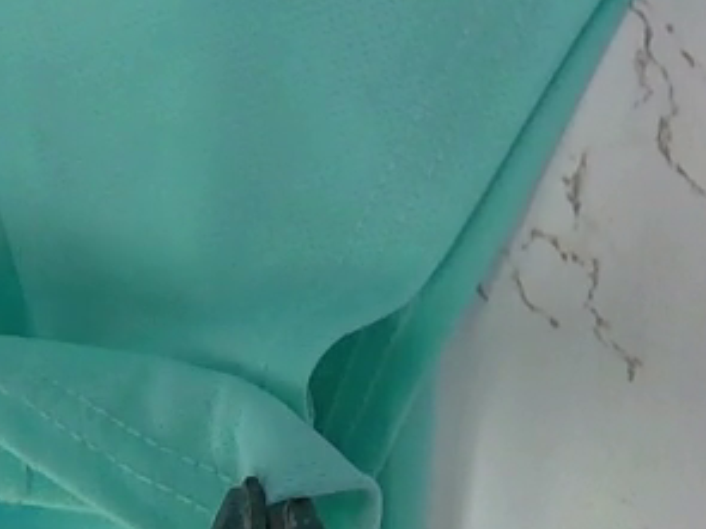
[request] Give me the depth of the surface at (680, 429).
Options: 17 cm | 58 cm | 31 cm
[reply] 17 cm
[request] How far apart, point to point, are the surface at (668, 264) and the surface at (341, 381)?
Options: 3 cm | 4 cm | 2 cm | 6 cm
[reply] 6 cm
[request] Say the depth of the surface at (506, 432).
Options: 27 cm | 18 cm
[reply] 18 cm
